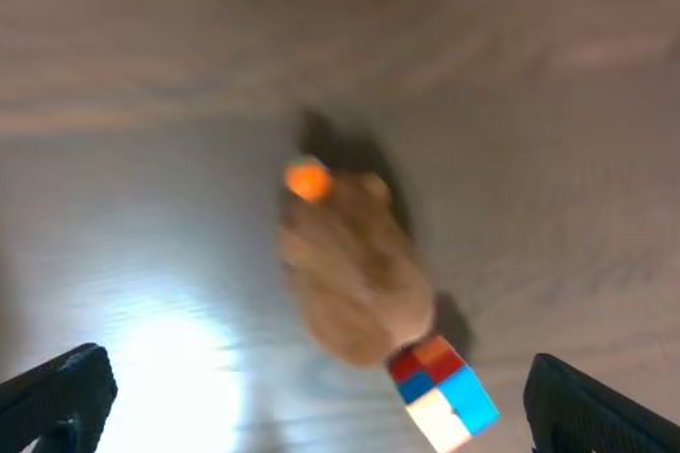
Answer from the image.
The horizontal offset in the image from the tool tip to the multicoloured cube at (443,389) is 8.5cm to the right.
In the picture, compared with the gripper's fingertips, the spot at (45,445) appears lower.
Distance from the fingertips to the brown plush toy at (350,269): 13.7cm.
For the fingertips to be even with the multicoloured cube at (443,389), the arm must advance 14.1cm.
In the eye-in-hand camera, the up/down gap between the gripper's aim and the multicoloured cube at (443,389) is 14.3cm down.
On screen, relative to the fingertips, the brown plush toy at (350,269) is higher.
